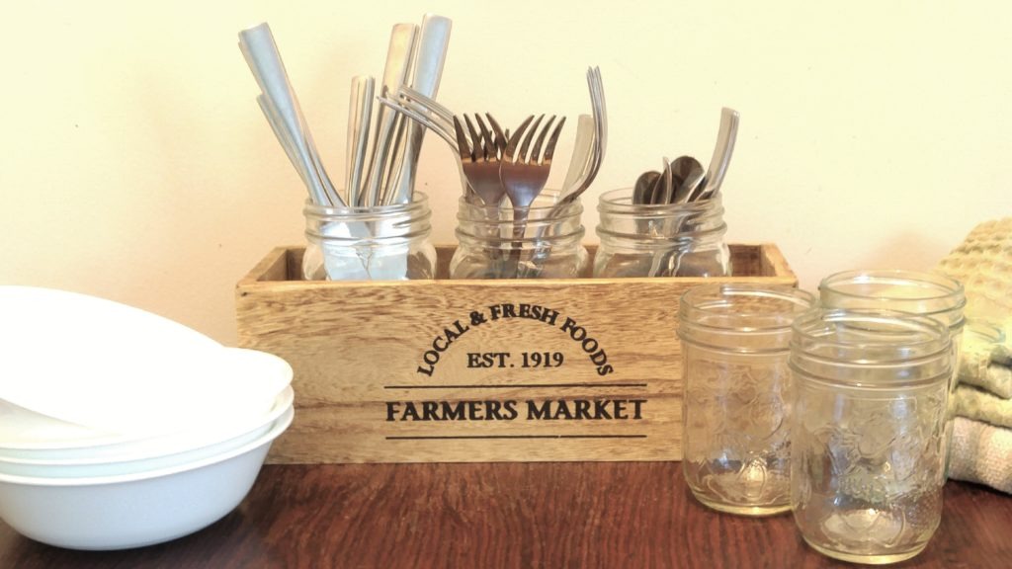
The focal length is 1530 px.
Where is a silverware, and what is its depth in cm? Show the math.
Location: (428, 89)
Opposite edges: (397, 203), (438, 16)
Apparent span = √((438 − 397)² + (203 − 16)²) = 191 px
Actual span ≈ 11.5 cm
Distance from the camera = focal length × actual span ÷ apparent span = 1530 × 11.5 ÷ 191 = 92.1 cm
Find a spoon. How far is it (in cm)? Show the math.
Location: (719, 156)
Opposite edges: (706, 199), (733, 110)
Apparent span = √((733 − 706)² + (199 − 110)²) = 93 px
Actual span ≈ 5.5 cm
Distance from the camera = focal length × actual span ÷ apparent span = 1530 × 5.5 ÷ 93 = 90.5 cm
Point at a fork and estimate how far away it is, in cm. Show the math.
Location: (528, 171)
Opposite edges: (517, 273), (542, 115)
Apparent span = √((542 − 517)² + (273 − 115)²) = 160 px
Actual span ≈ 9.3 cm
Distance from the camera = focal length × actual span ÷ apparent span = 1530 × 9.3 ÷ 160 = 88.9 cm
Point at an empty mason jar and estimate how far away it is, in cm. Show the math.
Location: (868, 432)
Opposite edges: (866, 561), (870, 312)
Apparent span = √((870 − 866)² + (561 − 312)²) = 249 px
Actual span ≈ 13.0 cm
Distance from the camera = focal length × actual span ÷ apparent span = 1530 × 13.0 ÷ 249 = 79.9 cm
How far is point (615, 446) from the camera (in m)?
0.90
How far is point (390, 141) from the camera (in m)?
0.93
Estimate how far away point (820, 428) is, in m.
0.81
